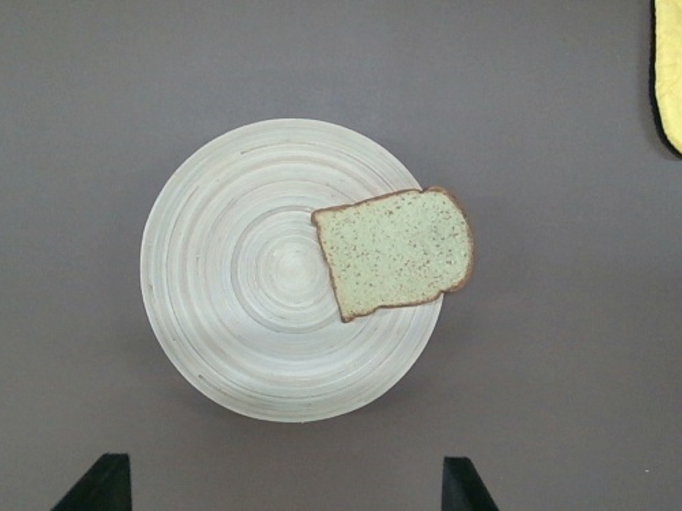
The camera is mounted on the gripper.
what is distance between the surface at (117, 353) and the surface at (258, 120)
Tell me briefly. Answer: Around 28.5 cm, point to point.
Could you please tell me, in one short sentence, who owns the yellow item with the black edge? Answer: I can't tell from the photo who owns it.
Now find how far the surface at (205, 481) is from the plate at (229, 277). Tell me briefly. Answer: Around 22.8 cm, point to point.
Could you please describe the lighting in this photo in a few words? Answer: Soft, even and slightly dim
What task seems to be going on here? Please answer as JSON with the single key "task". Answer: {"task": "placing a slice of bread on a plate or picking it up"}
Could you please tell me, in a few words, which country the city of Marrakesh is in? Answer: Morocco
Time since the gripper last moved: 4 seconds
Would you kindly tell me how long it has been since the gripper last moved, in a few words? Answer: 4 seconds
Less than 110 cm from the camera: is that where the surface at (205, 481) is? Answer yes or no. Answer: yes
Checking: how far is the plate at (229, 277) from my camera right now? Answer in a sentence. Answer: The depth is 53.5 cm.
